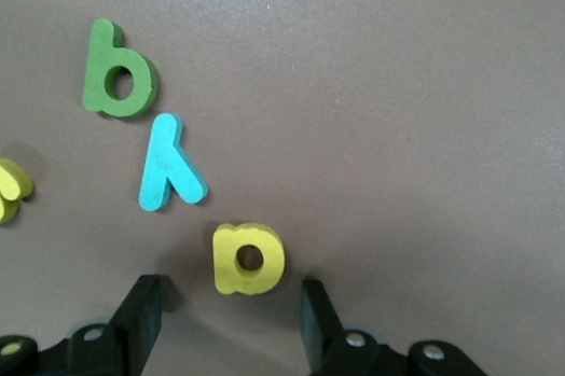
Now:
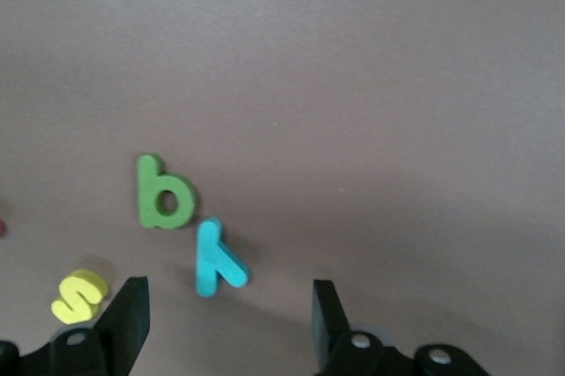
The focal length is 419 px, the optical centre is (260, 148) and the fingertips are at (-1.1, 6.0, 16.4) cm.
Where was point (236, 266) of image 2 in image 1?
[192, 177]
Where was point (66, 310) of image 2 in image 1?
out of view
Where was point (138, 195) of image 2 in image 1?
[85, 68]
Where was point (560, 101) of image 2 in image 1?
out of view
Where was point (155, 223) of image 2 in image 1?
[101, 107]
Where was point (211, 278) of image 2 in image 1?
[160, 187]
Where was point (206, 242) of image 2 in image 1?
[160, 141]
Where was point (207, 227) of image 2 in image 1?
[164, 122]
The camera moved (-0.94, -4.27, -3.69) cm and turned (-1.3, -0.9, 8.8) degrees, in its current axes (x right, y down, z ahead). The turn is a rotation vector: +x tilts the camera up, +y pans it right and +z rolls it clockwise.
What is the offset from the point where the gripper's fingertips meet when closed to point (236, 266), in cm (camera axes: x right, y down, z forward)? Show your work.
In image 1: (192, 177)
Lens distortion: small
With the camera's turn undone = (192, 177) rotated by (1.3, 0.9, -8.8) degrees = (203, 177)
Parallax in y = 177 - 266 = -89 px
Pixels from centre = 177 - 148 = 29 px
Depth = (focal length * move down - pixels from centre * move ahead) / parallax = (419 * (-4.27) - 29 * (-3.69)) / (-89) = (-1789.13 - (-107.01)) / (-89) = -1682.12 / (-89) = 18.9 cm
Right of the camera = (x - centre x) * depth / focal length = (236 - 260) * 18.9 / 419 = -1.1 cm
Down from the camera = (y - centre y) * depth / focal length = (266 - 148) * 18.9 / 419 = 5.3 cm
From the fingertips = (right, down, depth) - fingertips = (-1.1, 5.3, 18.9) - (-1.1, 6.0, 16.4) = (0.0, -0.7, 2.5) cm
Between the fingers? no
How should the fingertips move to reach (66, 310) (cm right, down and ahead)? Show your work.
In image 1: out of view, so can't triangulate
Estimated depth ~ 19.2 cm
Right of the camera = (x - centre x) * depth / focal length = (66 - 260) * 19.2 / 419 = -8.9 cm
Down from the camera = (y - centre y) * depth / focal length = (310 - 148) * 19.2 / 419 = 7.4 cm
From the fingertips = (right, down, depth) - fingertips = (-8.9, 7.4, 19.2) - (-1.1, 6.0, 16.4) = (-7.8, 1.4, 2.8) cm
Between the fingers? no
